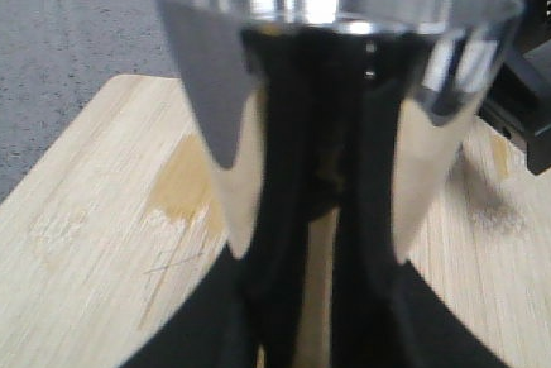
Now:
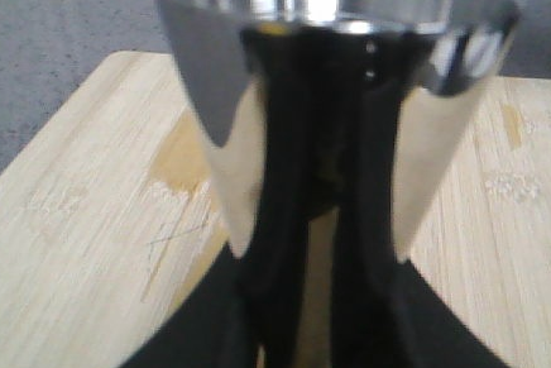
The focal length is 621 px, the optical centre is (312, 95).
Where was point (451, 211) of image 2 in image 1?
[438, 243]
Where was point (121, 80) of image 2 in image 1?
[123, 104]
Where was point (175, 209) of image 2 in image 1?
[172, 237]
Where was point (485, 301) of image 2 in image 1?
hidden
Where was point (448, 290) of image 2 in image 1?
hidden
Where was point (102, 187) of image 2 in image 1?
[103, 214]
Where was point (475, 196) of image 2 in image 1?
[462, 228]
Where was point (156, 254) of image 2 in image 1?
[153, 283]
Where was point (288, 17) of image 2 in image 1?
moved
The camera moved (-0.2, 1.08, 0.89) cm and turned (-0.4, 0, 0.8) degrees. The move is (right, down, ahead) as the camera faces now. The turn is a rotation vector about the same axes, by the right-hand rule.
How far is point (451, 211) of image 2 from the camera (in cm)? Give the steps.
Match in image 1: (438, 243)
Lens distortion: small
With the camera's turn undone = (438, 243) rotated by (0.4, 0, -0.8) degrees = (440, 237)
Shift in y = 237 − 211 = 26 px
Pixels from centre = 237 − 95 = 142 px
Depth = (focal length × move down − pixels from centre × move ahead) / shift = (621 × 1.08 − 142 × 0.89) / 26 = (670.68 − 126.38) / 26 = 544.3 / 26 = 20.9 cm
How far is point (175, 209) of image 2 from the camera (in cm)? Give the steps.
Match in image 1: (172, 237)
Lens distortion: small
With the camera's turn undone = (172, 237) rotated by (0.4, 0, -0.8) degrees = (174, 234)
Shift in y = 234 − 209 = 25 px
Pixels from centre = 234 − 95 = 139 px
Depth = (focal length × move down − pixels from centre × move ahead) / shift = (621 × 1.08 − 139 × 0.89) / 25 = (670.68 − 123.71) / 25 = 546.97 / 25 = 21.9 cm
